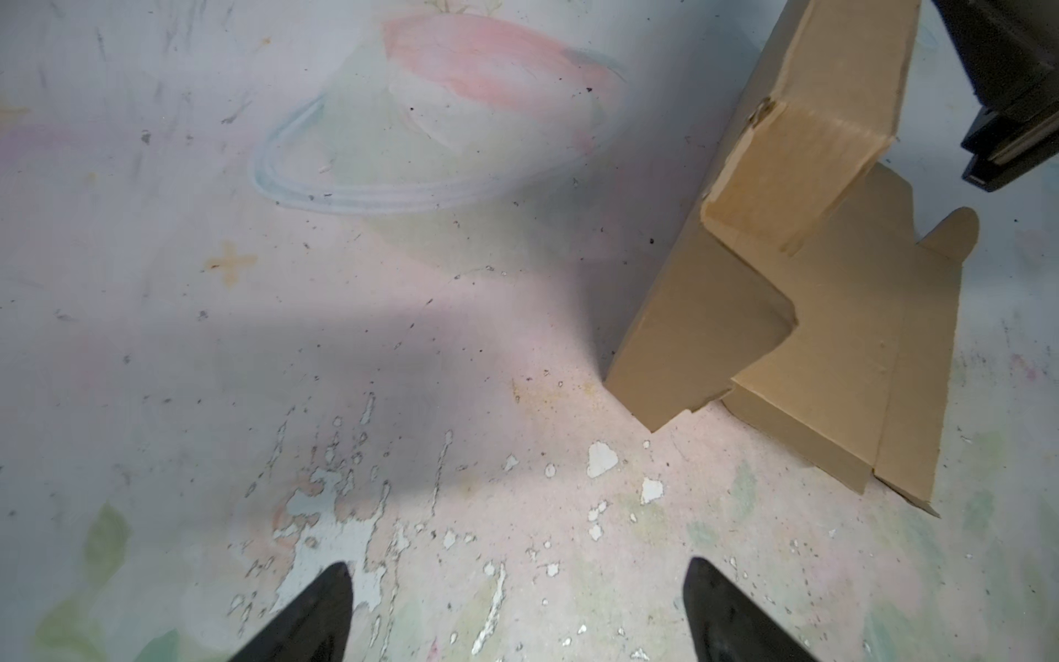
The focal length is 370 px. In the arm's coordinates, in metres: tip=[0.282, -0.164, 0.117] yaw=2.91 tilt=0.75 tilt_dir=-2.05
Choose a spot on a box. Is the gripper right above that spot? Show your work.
Box: pixel (811, 129)
Spot straight below the gripper: (463, 519)
Gap right in the image ≈ 0.086 m
Gap up in the image ≈ 0.117 m
Image right, in the arm's axes = (cos(yaw), sin(yaw)) = (cos(2.91), sin(2.91)) = (-0.973, 0.230)
Image up, in the arm's axes = (-sin(yaw), cos(yaw)) = (-0.230, -0.973)
Move = gap right × image right + gap up × image up = 0.086 × (-0.973, 0.230) + 0.117 × (-0.230, -0.973) = (-0.111, -0.094) m
Goal = tip + move = (0.282, -0.164) + (-0.111, -0.094) = (0.171, -0.258) m
Distance to move = √((-0.111)² + (-0.094)²) = 0.145 m
Lined up (within 0.02 m)? 0.145 ≥ 0.02, so no
